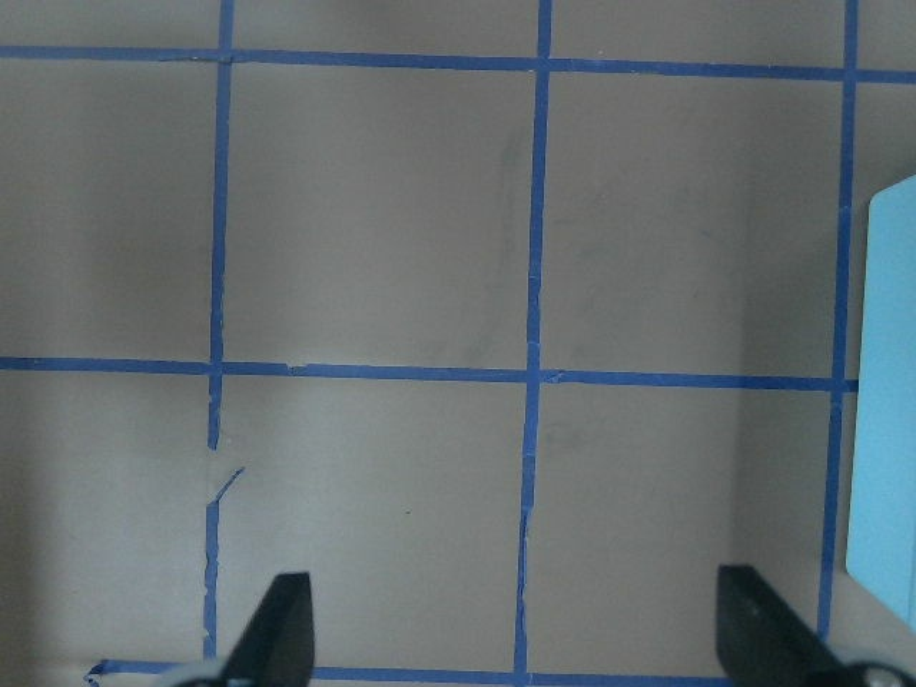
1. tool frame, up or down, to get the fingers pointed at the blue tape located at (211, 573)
down
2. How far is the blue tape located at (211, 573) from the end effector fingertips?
43.5 cm
